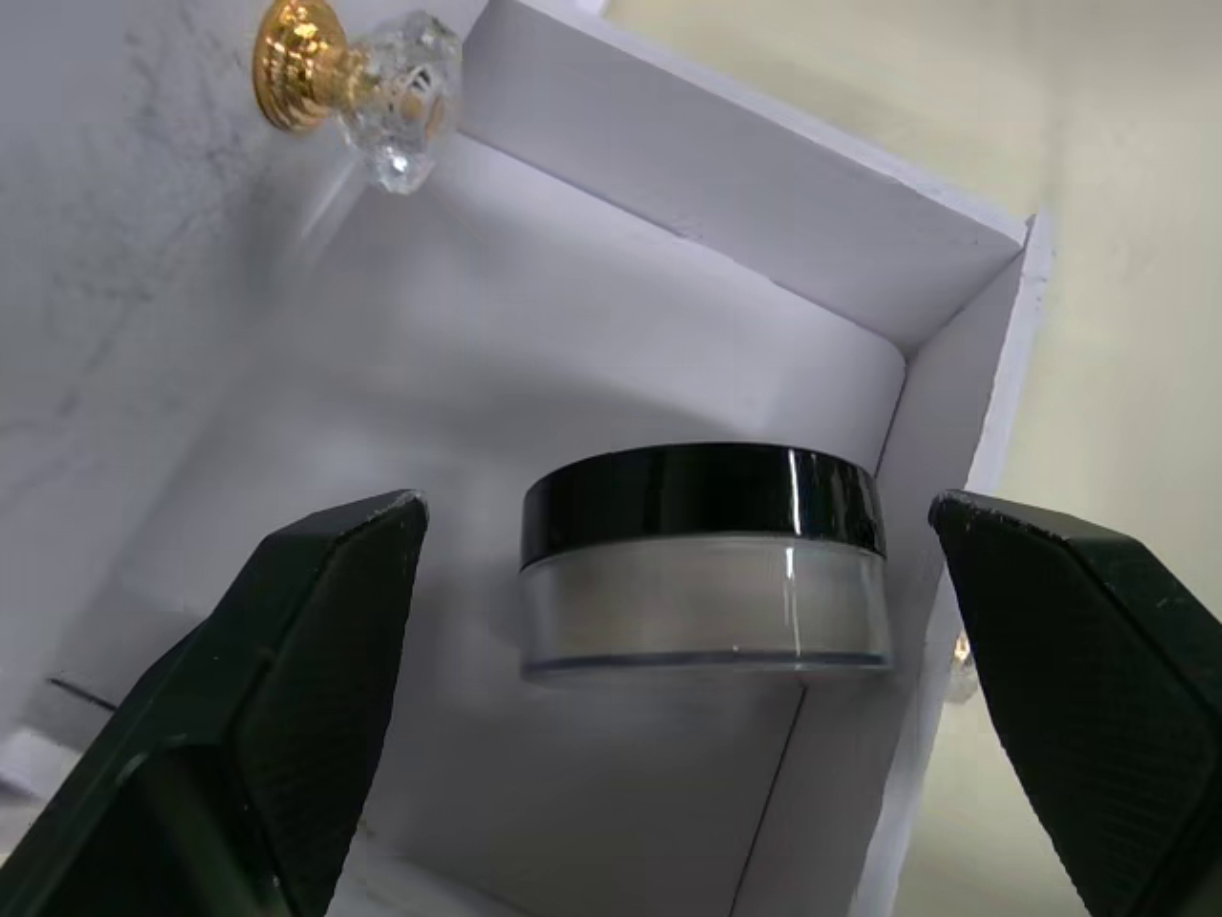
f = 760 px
Query: Which direction, left or right, is a sideways-moving arm going if it passes over the drawer knob at pixel 392,85 before the round compact at pixel 707,554?
[a] right
[b] left
Result: a
Query: After a quarter turn clockwise of the image, which of the round compact at pixel 707,554 or the drawer knob at pixel 392,85 lies closer to the left edge?
[a] the drawer knob
[b] the round compact
Result: b
Query: If the picture were flipped upside down, would the drawer knob at pixel 392,85 be below the round compact at pixel 707,554?
[a] no
[b] yes
Result: b
Query: If the picture were mirrored horizontally, on which side of the drawer knob at pixel 392,85 would the round compact at pixel 707,554 show up, left or right?
[a] left
[b] right
Result: a
